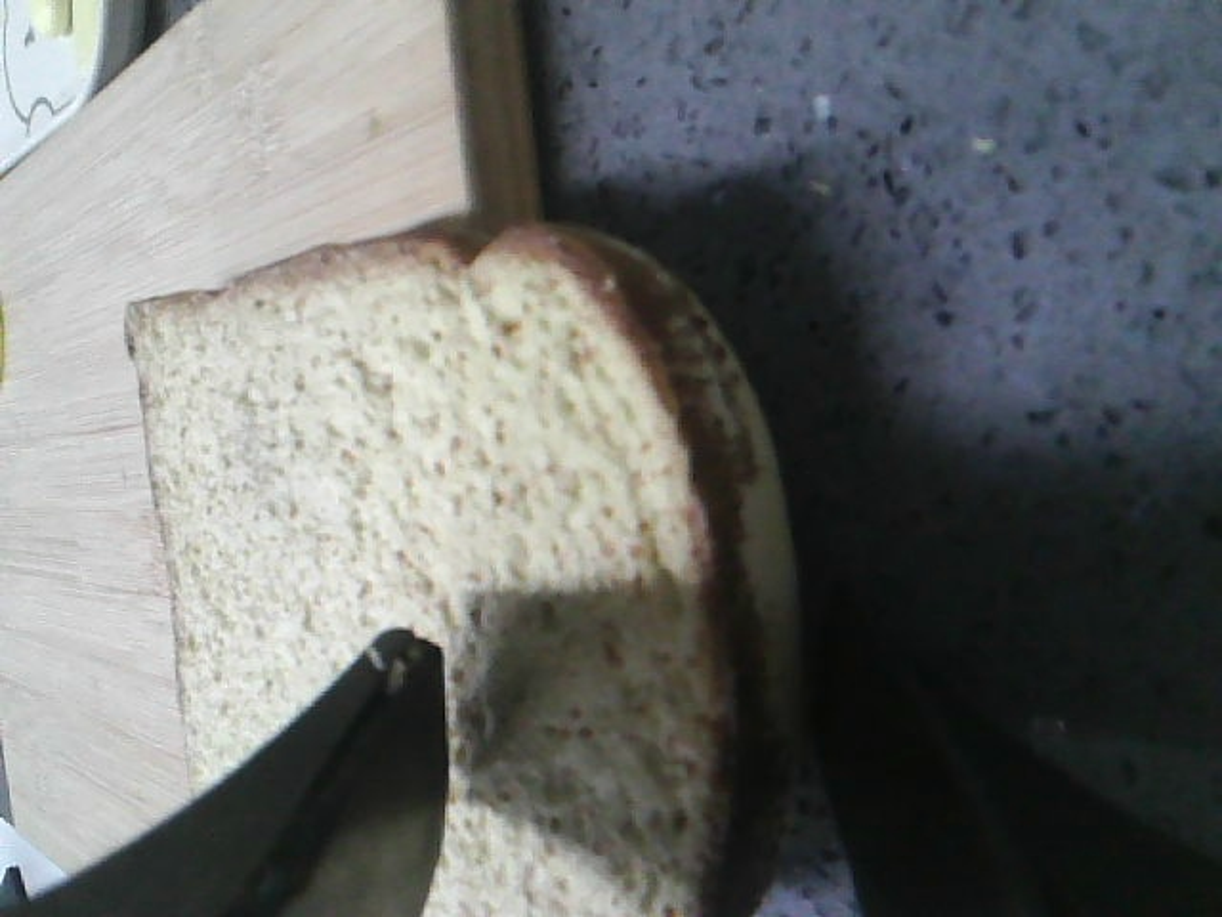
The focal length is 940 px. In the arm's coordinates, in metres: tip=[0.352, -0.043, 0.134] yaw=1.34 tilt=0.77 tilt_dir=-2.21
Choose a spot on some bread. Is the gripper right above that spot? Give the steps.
Bread: at (499, 449)
Going straight down, the gripper lands at: (629, 694)
Gap right in the picture ≈ -0.018 m
Gap up in the picture ≈ 0.031 m
Picture right, in the arm's axes = (cos(yaw), sin(yaw)) = (cos(1.34), sin(1.34)) = (0.229, 0.973)
Picture up, in the arm's axes = (-sin(yaw), cos(yaw)) = (-0.973, 0.229)
Move = gap right * picture right + gap up * picture up = -0.018 * (0.229, 0.973) + 0.031 * (-0.973, 0.229) = (-0.034, -0.010) m
Target = tip + move = (0.352, -0.043) + (-0.034, -0.010) = (0.318, -0.053) m
Distance to move = sqrt((-0.034)^2 + (-0.010)^2) = 0.035 m
Lined up (within 0.02 m)? 0.035 >= 0.02, so no
